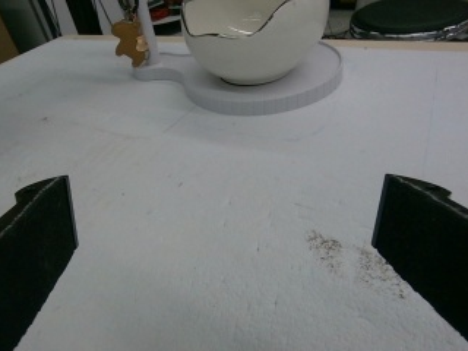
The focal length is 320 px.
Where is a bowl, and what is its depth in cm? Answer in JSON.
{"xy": [250, 38], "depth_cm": 25.8}
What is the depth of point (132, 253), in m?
0.198
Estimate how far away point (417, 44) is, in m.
0.349
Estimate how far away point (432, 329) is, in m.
0.137
